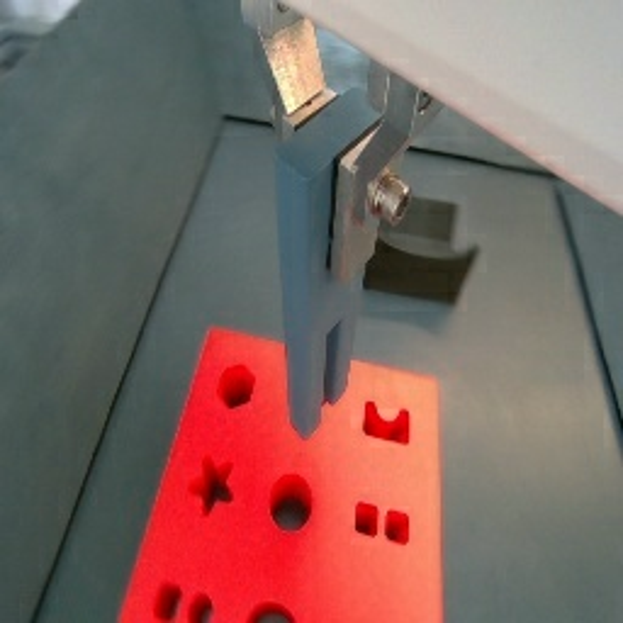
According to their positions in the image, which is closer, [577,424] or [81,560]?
[81,560]

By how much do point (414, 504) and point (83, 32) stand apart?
0.495m

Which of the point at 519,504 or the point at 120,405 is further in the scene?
the point at 120,405

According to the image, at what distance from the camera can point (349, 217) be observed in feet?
0.388

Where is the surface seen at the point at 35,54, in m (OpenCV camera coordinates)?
(-0.264, -0.191, 0.371)

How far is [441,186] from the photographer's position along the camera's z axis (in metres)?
0.581

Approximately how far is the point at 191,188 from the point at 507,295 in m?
0.445

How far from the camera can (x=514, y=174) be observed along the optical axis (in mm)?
599

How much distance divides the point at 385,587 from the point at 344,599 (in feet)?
0.106

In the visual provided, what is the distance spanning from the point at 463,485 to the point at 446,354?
115 mm

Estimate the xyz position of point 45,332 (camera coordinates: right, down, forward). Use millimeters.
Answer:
(-241, 13, 350)

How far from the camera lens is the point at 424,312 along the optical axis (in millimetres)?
469

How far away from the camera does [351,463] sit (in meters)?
0.329

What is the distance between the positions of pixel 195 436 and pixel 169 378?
99 millimetres

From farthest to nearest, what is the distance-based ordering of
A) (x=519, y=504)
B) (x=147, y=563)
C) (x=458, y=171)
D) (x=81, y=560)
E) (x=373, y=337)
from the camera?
(x=458, y=171) > (x=373, y=337) > (x=519, y=504) > (x=81, y=560) > (x=147, y=563)

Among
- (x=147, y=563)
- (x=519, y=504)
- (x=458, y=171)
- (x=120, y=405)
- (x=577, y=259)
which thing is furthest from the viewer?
(x=458, y=171)

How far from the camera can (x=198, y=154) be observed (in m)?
0.572

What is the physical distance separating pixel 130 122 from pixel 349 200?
17.34 inches

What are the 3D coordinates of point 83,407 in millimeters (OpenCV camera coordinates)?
(-213, 68, 366)

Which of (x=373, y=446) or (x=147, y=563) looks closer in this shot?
(x=147, y=563)

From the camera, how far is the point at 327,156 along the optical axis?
0.112m

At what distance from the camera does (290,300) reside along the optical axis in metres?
0.152

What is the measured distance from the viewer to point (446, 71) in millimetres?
75
